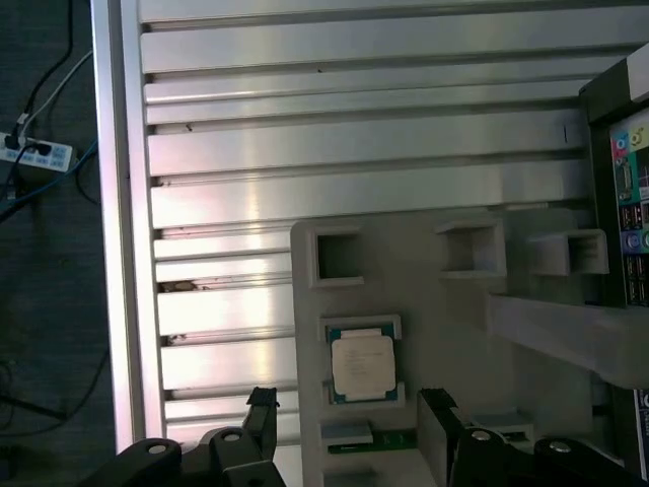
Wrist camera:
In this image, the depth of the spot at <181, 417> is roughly thirty centimetres.
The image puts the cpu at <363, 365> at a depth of twenty-eight centimetres.
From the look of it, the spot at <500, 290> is thirty centimetres from the camera.
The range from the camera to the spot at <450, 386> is twenty-nine centimetres.
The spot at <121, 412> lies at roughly twenty-nine centimetres from the camera.
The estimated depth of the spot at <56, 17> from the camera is one hundred thirteen centimetres.
